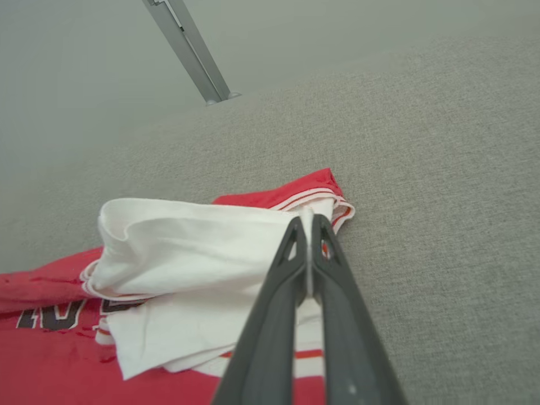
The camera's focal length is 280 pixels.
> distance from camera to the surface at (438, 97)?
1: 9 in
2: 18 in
1
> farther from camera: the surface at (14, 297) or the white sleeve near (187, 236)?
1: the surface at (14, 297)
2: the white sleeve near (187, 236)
1
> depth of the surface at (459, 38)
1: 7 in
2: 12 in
2
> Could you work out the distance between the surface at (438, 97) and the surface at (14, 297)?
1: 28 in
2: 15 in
2
